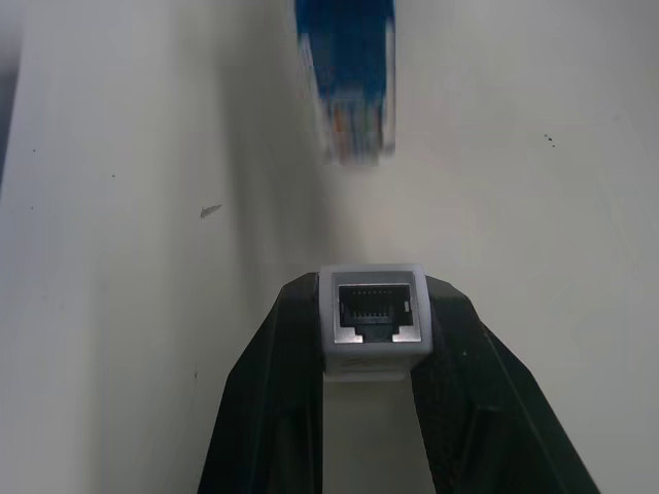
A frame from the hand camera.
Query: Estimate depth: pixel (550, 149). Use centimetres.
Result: About 12.1cm.
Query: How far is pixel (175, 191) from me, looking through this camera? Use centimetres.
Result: About 12.3cm.
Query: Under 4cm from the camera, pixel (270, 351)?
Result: No.
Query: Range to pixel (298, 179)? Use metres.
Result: About 0.122m.
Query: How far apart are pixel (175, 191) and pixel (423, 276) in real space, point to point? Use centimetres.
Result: About 8.2cm.
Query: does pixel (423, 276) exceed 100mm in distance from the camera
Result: No.
